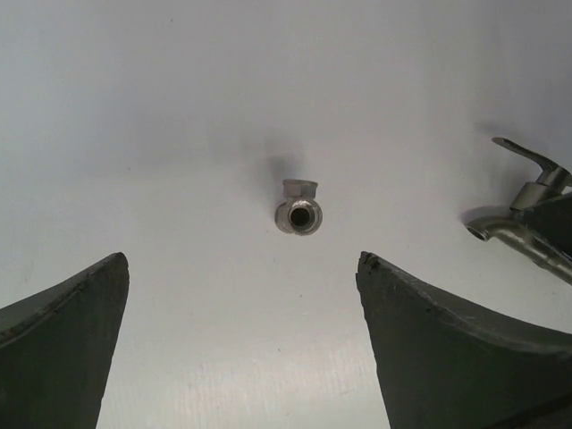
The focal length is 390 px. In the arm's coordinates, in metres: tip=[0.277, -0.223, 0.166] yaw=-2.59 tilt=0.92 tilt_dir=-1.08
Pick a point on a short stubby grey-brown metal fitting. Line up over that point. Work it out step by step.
Short stubby grey-brown metal fitting: at (299, 209)
Spot straight below the gripper: (230, 246)
Gap right in the image ≈ 0.047 m
Gap up in the image ≈ 0.027 m
Image right, in the arm's axes = (cos(yaw), sin(yaw)) = (cos(-2.59), sin(-2.59)) = (-0.852, -0.524)
Image up, in the arm's axes = (-sin(yaw), cos(yaw)) = (0.524, -0.852)
Move = gap right * image right + gap up * image up = 0.047 * (-0.852, -0.524) + 0.027 * (0.524, -0.852) = (-0.026, -0.048) m
Goal = tip + move = (0.277, -0.223) + (-0.026, -0.048) = (0.251, -0.271) m
Distance to move = sqrt((-0.026)^2 + (-0.048)^2) = 0.055 m
Lined up to begin with (within 0.02 m)? 0.055 >= 0.02, so no
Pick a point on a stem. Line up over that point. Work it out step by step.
Stem: at (523, 228)
Spot straight below the gripper: (230, 246)
Gap right in the image ≈ 0.230 m
Gap up in the image ≈ 0.013 m
Image right, in the arm's axes = (cos(yaw), sin(yaw)) = (cos(-2.59), sin(-2.59)) = (-0.852, -0.524)
Image up, in the arm's axes = (-sin(yaw), cos(yaw)) = (0.524, -0.852)
Move = gap right * image right + gap up * image up = 0.230 * (-0.852, -0.524) + 0.013 * (0.524, -0.852) = (-0.189, -0.132) m
Goal = tip + move = (0.277, -0.223) + (-0.189, -0.132) = (0.088, -0.355) m
Distance to move = sqrt((-0.189)^2 + (-0.132)^2) = 0.231 m
Lined up to begin with (within 0.02 m)? 0.231 >= 0.02, so no
